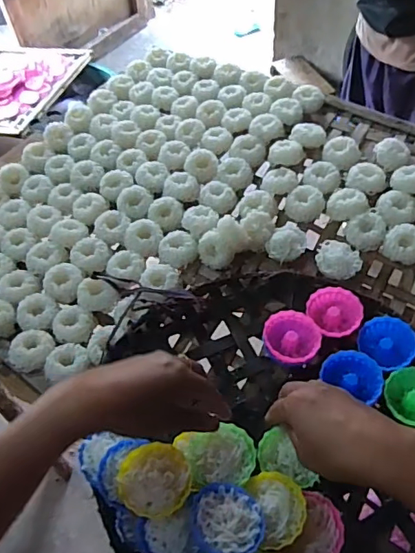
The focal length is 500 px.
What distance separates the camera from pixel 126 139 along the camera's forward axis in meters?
0.785

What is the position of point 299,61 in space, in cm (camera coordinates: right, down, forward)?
(45.3, -105.4, 243.9)

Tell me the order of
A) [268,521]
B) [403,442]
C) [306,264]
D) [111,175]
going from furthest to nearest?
[111,175]
[306,264]
[268,521]
[403,442]

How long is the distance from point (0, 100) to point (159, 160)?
169.2cm

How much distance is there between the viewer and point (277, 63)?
2.539 m

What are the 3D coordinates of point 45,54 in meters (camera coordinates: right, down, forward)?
(-0.770, -1.055, 2.393)

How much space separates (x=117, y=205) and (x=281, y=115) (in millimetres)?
289

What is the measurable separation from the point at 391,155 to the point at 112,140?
1.384ft

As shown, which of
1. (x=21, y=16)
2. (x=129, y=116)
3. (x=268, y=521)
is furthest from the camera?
(x=21, y=16)

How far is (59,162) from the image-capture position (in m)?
0.770

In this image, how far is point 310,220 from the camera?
66.7 centimetres

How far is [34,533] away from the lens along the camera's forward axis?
4.532 ft

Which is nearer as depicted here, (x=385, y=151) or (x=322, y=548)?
(x=322, y=548)

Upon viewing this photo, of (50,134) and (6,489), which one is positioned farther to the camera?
(50,134)

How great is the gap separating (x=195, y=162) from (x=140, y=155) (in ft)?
0.308

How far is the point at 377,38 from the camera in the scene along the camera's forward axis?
1.251 meters

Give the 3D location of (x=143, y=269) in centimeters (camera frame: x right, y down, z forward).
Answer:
(-8.3, -0.9, 64.6)

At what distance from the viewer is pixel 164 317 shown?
0.603 m

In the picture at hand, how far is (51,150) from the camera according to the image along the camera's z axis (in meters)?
0.797

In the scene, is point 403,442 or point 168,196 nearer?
point 403,442

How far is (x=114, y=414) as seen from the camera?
369 millimetres

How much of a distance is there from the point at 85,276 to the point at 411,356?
0.396m

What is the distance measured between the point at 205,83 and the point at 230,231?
0.354 m
